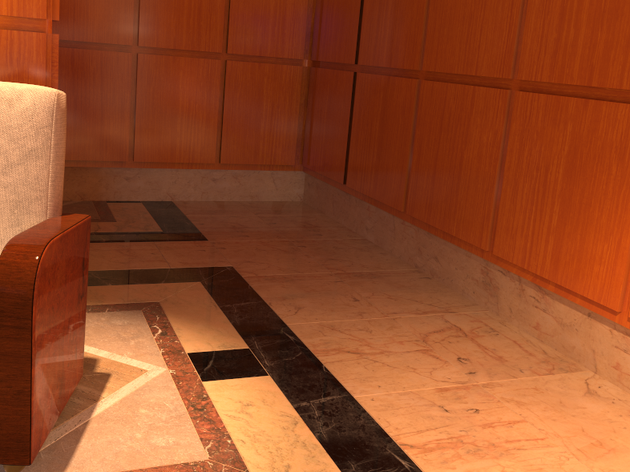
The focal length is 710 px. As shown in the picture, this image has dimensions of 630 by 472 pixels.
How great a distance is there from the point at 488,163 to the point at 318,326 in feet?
3.65

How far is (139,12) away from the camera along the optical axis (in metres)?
4.70

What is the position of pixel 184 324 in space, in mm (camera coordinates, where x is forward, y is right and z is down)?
(2920, -534, 363)

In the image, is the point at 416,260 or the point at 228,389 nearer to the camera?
the point at 228,389

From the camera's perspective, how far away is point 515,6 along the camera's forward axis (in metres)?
3.12

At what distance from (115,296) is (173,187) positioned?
2088mm

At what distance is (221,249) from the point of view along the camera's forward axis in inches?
159

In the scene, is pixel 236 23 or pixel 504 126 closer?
pixel 504 126

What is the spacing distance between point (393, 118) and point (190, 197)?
181 centimetres

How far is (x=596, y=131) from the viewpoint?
8.90 feet

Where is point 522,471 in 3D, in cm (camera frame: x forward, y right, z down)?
(210, 60, 67)

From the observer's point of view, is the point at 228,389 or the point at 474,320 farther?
the point at 474,320

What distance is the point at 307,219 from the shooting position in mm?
4990

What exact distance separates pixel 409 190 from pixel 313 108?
1515 mm

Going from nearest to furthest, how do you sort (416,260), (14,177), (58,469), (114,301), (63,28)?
1. (58,469)
2. (14,177)
3. (114,301)
4. (416,260)
5. (63,28)

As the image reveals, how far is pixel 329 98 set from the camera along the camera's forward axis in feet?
16.3

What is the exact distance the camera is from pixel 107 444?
203cm

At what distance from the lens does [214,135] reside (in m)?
5.12

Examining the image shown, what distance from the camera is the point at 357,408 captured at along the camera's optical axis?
7.78ft

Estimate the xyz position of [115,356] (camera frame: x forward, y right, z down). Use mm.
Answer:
(2577, -720, 433)

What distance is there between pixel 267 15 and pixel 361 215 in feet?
5.36

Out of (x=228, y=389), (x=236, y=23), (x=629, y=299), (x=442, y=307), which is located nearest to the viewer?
(x=228, y=389)

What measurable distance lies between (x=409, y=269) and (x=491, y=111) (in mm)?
1080
